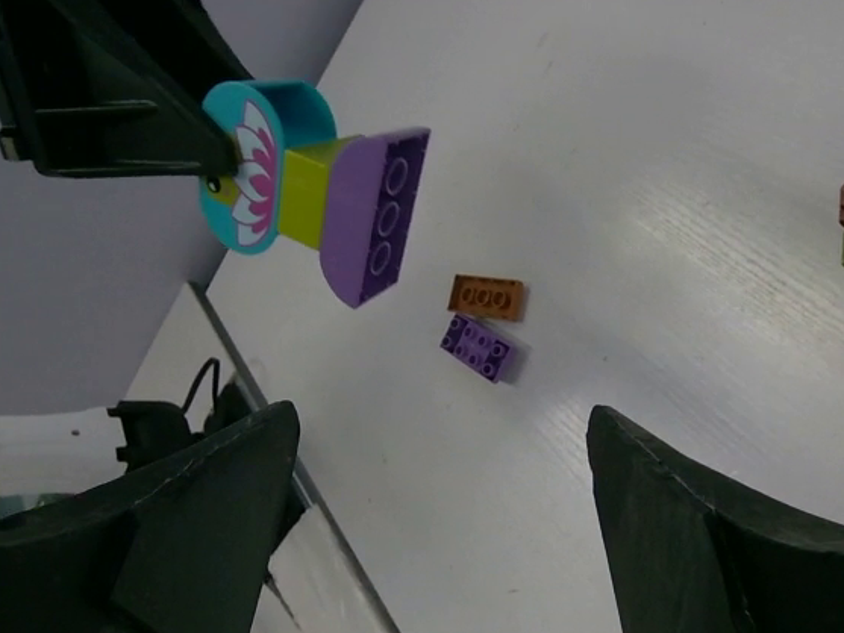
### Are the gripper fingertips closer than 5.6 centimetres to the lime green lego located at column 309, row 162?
no

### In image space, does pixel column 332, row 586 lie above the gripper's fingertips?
no

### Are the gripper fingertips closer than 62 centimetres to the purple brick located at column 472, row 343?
yes

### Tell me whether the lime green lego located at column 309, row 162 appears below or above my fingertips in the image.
above

